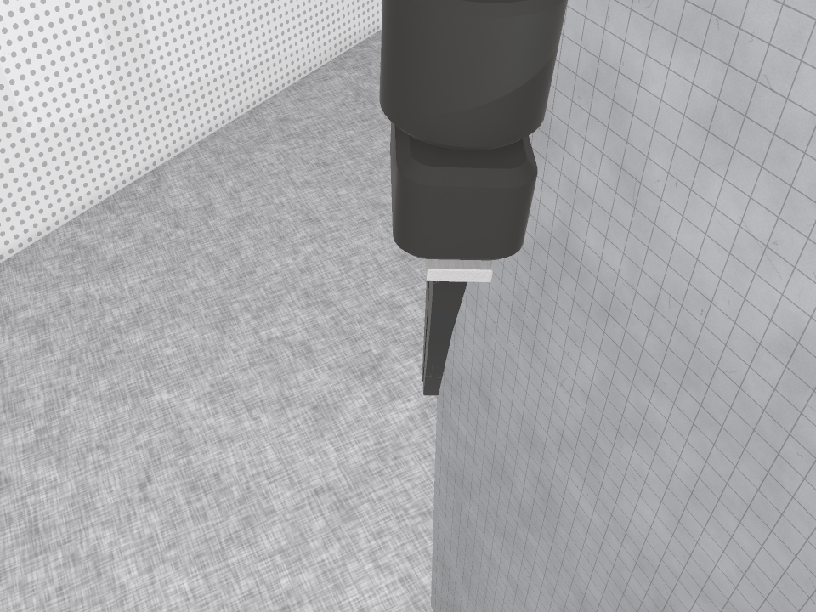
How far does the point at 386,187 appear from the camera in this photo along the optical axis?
7.630 ft

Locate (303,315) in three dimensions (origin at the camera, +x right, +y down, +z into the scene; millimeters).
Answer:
(-264, 25, 1932)

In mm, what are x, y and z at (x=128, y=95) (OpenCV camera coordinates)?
(-806, -607, 2217)

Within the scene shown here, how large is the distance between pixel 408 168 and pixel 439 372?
0.441ft

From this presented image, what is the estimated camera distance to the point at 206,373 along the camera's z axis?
1797 mm

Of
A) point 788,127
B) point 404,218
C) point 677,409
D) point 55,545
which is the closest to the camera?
point 404,218

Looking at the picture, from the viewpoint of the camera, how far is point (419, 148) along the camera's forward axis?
0.846 feet

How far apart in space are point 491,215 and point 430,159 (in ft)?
0.09

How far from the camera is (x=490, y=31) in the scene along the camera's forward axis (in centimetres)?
22.7

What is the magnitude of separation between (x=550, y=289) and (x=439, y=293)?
336mm

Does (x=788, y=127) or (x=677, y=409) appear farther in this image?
(x=677, y=409)

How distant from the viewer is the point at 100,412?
1.72 meters

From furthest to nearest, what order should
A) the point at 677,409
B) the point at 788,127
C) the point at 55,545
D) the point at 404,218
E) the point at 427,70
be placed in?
the point at 55,545, the point at 677,409, the point at 788,127, the point at 404,218, the point at 427,70

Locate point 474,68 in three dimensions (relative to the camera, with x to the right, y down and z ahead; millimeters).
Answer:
(20, -73, 235)

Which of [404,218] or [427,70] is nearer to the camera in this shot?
[427,70]

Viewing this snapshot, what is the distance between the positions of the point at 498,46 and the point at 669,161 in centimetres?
25.7

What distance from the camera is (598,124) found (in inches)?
19.78

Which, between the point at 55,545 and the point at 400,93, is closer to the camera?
the point at 400,93

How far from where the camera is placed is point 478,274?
0.28m

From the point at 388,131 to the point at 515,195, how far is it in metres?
2.37

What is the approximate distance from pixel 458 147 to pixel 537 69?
0.04 metres

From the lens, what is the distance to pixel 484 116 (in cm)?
24.7

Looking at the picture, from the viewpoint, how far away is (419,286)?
2006 mm
